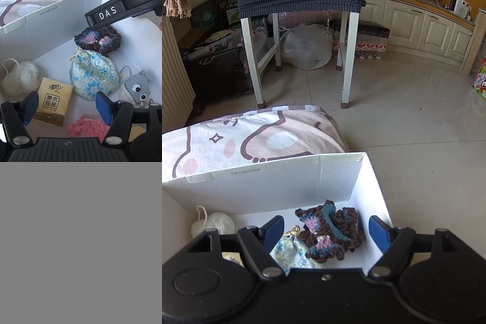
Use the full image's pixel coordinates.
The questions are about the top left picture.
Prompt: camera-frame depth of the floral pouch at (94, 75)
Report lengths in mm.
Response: 271 mm

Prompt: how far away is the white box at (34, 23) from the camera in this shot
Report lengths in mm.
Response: 236 mm

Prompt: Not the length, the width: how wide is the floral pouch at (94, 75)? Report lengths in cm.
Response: 9.4 cm

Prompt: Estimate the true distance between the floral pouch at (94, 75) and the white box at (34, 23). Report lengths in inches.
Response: 5.3 in

